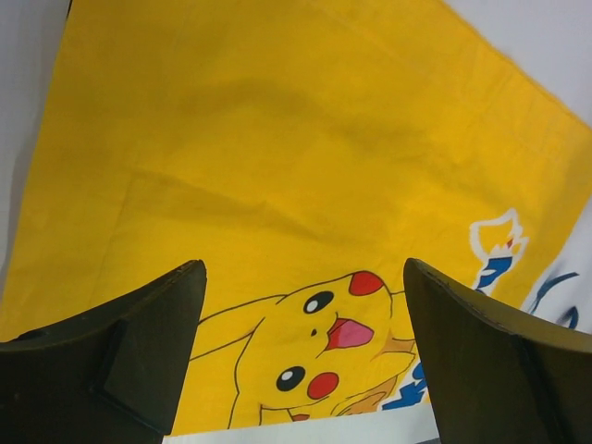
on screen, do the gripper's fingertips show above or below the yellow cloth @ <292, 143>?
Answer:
below
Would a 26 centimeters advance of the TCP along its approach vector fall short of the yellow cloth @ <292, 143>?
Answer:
no
